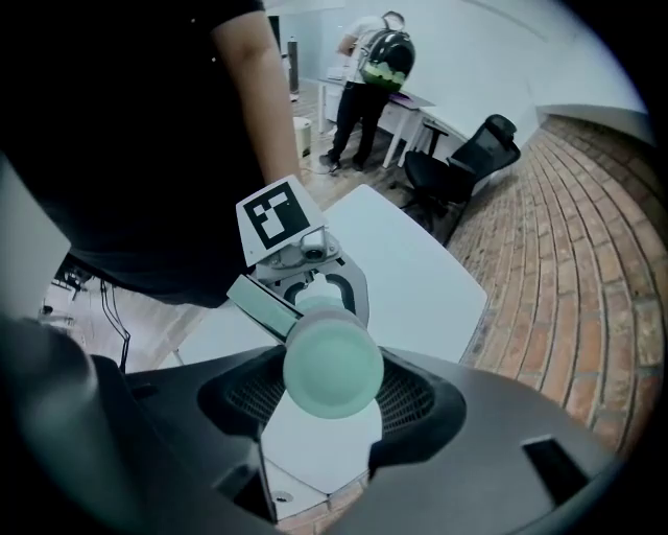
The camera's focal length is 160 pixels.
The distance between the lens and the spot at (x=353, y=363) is 61mm.
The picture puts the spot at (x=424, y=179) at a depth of 974mm.
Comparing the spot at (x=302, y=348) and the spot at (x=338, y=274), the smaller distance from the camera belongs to the spot at (x=302, y=348).
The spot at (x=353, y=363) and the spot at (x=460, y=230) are 1621mm apart.
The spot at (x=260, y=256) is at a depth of 147mm.
